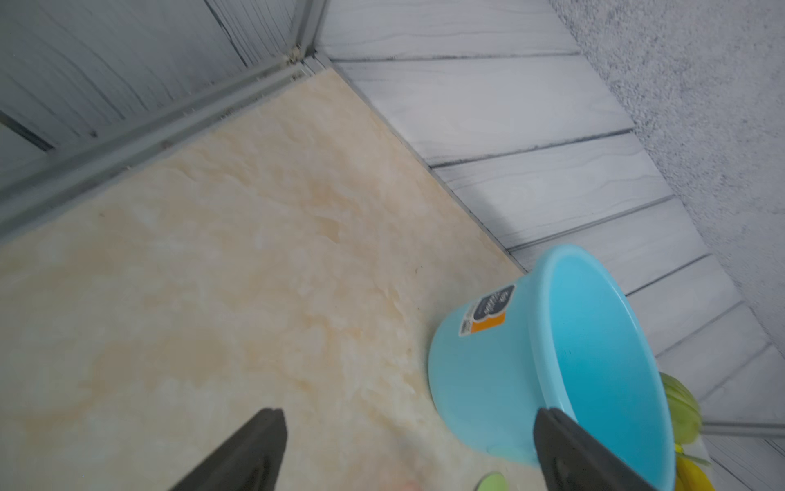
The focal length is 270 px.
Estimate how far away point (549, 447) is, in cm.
8.3
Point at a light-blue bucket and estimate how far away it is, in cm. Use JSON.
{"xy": [543, 345], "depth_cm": 20.3}
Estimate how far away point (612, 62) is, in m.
0.338
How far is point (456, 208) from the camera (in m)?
0.486
